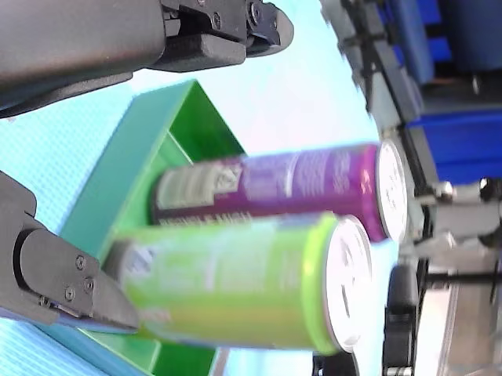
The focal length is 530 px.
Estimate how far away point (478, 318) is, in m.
2.594
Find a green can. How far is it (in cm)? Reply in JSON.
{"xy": [272, 282], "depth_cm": 19.1}
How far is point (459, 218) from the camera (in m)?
2.988
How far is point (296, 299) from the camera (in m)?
0.185
